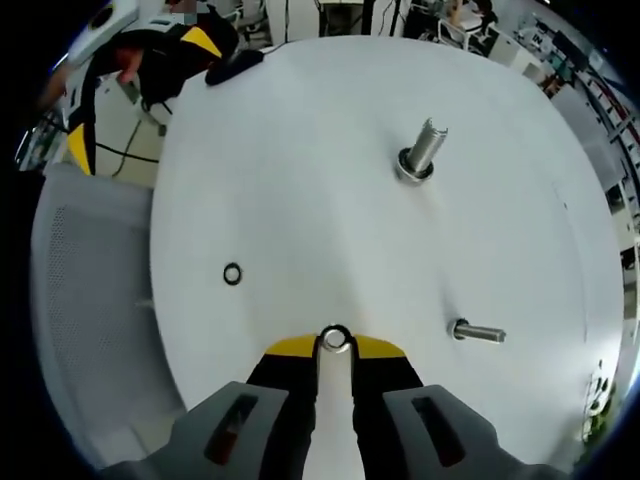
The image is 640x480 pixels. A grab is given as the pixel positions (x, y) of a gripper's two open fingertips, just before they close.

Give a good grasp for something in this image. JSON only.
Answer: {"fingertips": [[401, 136], [444, 167]]}

